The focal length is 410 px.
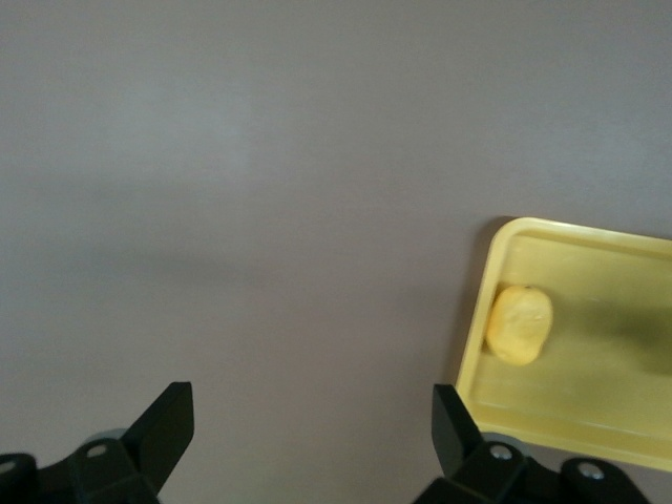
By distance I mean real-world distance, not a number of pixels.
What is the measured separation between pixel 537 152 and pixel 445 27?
0.539 feet

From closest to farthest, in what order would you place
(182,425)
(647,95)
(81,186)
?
(182,425) < (647,95) < (81,186)

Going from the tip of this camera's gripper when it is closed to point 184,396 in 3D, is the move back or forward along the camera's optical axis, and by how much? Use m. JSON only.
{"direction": "back", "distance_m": 0.022}

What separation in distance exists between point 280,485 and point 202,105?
19.92 inches

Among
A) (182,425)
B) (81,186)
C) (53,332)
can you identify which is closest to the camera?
(182,425)

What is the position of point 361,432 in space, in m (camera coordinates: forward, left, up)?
(0.523, -0.029, -0.227)

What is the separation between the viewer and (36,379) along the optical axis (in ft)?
1.910

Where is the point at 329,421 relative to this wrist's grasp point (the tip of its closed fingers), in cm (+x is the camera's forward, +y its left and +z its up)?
(36.3, 0.3, -15.2)

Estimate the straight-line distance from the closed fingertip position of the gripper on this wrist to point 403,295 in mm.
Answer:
332

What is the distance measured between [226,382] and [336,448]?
170mm

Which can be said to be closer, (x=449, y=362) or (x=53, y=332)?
(x=449, y=362)

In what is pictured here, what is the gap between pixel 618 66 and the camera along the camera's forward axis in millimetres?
410

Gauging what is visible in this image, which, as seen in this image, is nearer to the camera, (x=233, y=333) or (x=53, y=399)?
(x=233, y=333)

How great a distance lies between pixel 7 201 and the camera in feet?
1.760

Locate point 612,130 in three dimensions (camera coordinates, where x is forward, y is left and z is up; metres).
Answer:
(0.422, -0.286, 0.132)

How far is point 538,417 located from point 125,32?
2.208 feet

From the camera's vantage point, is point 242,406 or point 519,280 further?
point 242,406

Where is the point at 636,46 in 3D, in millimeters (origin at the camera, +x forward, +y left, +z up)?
(405, -298, 210)

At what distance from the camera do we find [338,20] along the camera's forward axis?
0.439 meters

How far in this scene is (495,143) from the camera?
0.439 meters

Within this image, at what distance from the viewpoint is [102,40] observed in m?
0.480

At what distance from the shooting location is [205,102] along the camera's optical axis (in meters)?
0.477

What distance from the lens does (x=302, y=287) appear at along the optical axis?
0.500m

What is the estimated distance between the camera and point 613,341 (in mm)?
466

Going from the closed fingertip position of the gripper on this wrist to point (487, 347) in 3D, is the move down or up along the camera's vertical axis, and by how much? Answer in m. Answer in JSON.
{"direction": "down", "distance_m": 0.045}

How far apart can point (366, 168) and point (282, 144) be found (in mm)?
102

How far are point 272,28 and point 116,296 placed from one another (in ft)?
1.281
